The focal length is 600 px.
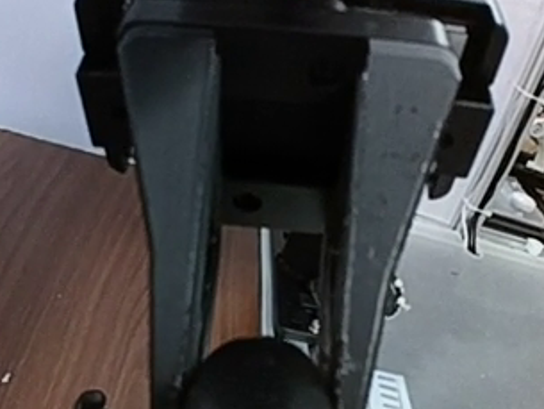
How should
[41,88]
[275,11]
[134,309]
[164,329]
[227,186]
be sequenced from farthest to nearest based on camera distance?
[41,88], [134,309], [227,186], [275,11], [164,329]

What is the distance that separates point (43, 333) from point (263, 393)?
0.388m

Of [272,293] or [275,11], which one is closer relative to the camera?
[275,11]

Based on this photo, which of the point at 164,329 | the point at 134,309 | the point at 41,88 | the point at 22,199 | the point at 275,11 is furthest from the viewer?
the point at 41,88

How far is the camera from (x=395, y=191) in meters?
0.105

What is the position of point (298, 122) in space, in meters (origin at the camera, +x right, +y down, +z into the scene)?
(0.006, -0.019, 0.140)

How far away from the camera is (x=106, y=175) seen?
0.654m

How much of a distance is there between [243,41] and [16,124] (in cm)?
69.0

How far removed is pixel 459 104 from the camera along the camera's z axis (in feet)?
0.474

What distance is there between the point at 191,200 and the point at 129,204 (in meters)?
0.533

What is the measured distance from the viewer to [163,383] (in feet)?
0.300

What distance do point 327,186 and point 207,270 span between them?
2.12 inches

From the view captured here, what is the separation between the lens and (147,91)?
4.36 inches

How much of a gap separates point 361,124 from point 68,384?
35.3cm

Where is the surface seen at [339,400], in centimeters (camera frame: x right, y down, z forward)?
(1.1, 3.2, 9.3)

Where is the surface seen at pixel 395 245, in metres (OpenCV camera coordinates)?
(0.021, 0.007, 0.103)

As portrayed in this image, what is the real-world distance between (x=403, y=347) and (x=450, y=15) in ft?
1.522

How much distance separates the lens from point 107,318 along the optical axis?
1.517 ft

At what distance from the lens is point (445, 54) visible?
114 mm

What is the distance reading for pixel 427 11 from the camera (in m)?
0.132

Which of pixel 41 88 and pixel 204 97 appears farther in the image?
pixel 41 88

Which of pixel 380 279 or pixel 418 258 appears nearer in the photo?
pixel 380 279

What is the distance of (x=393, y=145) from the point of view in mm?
108
